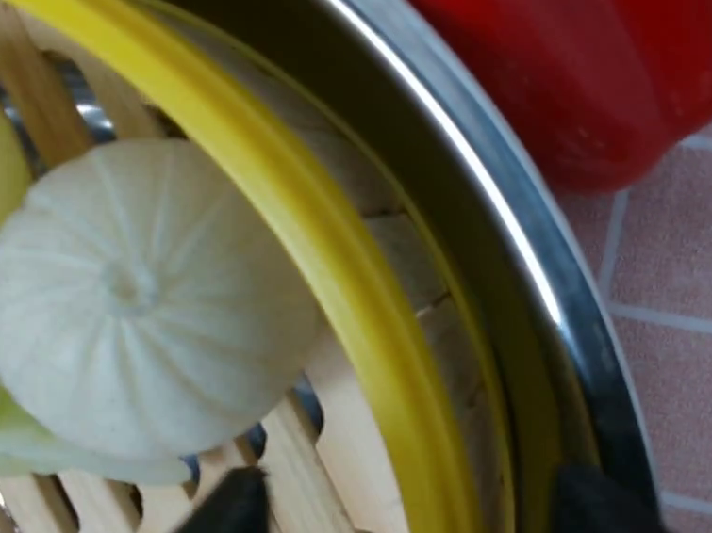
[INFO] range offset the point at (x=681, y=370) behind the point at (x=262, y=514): 6.7 cm.
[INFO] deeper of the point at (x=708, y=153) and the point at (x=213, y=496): The point at (x=708, y=153).
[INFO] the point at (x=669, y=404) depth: 17.9 cm.
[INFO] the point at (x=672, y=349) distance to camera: 17.9 cm.
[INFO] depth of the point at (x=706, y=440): 17.8 cm.
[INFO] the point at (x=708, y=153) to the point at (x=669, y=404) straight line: 5.3 cm.
